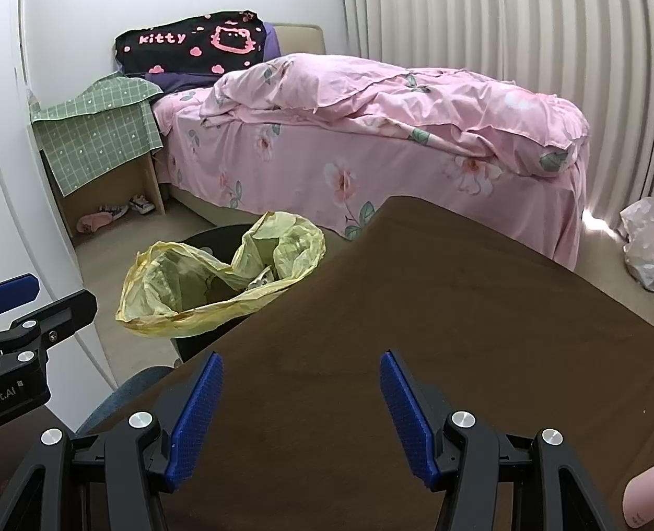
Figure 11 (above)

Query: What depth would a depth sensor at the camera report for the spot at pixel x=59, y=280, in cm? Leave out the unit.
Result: 65.0
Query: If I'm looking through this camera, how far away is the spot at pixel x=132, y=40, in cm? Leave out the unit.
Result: 127.9
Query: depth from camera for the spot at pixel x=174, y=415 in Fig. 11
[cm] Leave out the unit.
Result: 7.5
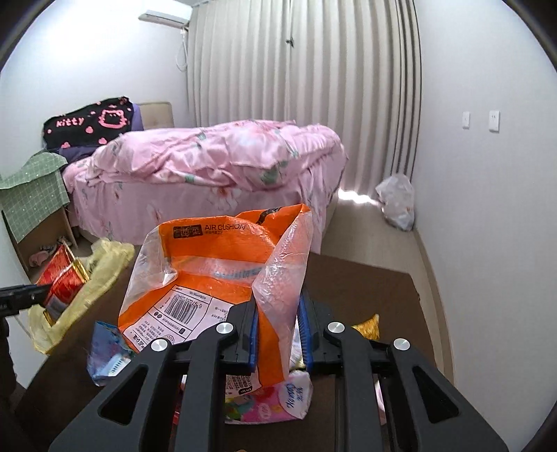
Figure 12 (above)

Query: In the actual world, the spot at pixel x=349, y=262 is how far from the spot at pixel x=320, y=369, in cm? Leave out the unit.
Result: 38.4
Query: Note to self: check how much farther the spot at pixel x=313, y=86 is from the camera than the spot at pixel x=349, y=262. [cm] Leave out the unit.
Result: 135.7
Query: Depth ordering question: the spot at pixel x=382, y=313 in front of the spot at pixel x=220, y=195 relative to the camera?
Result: Yes.
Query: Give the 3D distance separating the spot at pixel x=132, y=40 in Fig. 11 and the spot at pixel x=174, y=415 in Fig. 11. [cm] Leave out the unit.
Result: 210.0
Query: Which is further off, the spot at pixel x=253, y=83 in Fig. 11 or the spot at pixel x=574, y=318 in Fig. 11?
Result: spot at pixel x=253, y=83 in Fig. 11
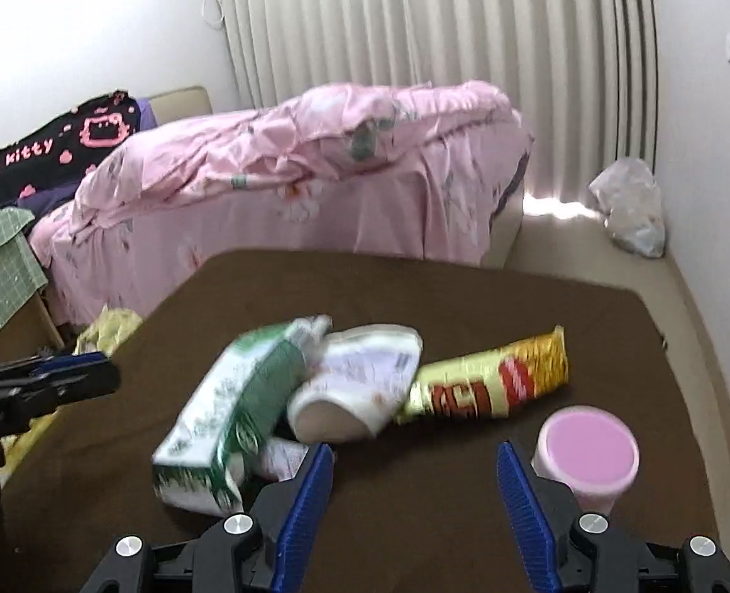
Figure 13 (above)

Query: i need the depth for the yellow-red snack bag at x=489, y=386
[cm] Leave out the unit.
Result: 23.4
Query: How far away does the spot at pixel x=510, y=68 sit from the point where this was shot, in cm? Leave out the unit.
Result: 177.4
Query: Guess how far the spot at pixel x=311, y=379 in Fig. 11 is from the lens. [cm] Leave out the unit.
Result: 23.5
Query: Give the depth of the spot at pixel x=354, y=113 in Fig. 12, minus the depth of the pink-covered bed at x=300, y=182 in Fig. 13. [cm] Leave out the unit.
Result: 122.9
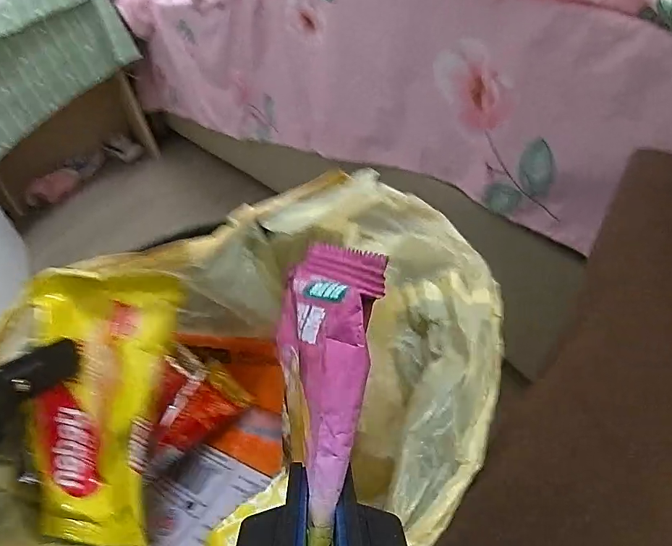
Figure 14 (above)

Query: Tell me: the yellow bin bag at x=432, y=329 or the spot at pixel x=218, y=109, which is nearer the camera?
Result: yellow bin bag at x=432, y=329
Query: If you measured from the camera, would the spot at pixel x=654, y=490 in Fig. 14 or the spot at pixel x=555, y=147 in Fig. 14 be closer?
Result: spot at pixel x=654, y=490 in Fig. 14
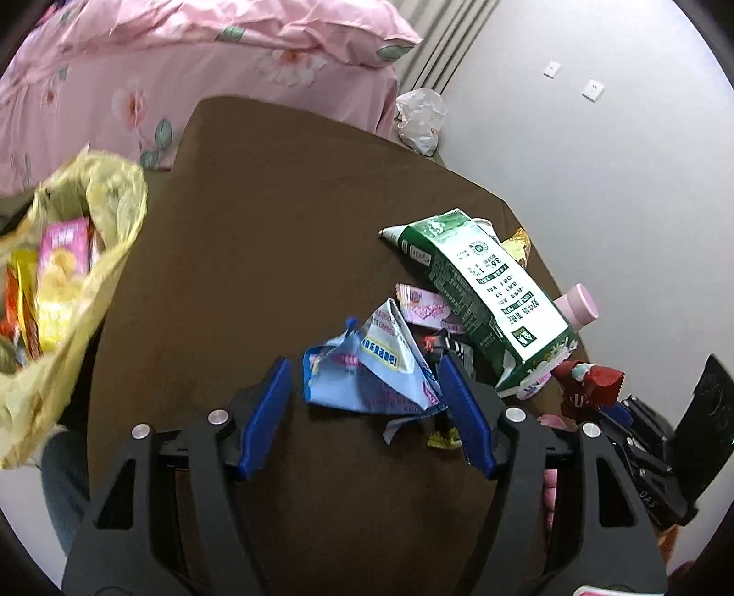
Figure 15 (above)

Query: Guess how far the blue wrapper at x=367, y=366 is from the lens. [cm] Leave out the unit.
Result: 12.6
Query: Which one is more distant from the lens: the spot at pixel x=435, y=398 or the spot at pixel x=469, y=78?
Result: spot at pixel x=469, y=78
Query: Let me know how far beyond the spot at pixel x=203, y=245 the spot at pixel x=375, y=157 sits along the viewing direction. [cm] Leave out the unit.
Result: 17.4
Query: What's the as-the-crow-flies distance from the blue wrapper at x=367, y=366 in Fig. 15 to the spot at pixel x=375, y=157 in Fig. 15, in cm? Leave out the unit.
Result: 28.3
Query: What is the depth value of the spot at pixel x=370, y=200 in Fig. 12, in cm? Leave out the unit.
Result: 211.0
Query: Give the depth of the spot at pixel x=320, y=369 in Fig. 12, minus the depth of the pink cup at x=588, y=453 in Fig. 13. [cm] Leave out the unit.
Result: -7.4
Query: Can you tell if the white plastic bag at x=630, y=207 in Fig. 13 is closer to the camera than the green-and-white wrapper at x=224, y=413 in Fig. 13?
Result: No.
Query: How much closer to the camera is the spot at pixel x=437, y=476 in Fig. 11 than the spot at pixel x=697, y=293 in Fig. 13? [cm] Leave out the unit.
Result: 91.8
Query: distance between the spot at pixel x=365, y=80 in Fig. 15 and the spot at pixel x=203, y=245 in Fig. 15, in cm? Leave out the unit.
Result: 38.3
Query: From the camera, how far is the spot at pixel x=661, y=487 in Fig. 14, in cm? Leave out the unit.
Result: 9.1
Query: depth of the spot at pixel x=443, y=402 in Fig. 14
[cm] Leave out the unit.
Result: 12.9
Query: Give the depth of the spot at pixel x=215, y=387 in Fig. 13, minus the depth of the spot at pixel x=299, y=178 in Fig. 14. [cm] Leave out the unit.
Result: -67.8
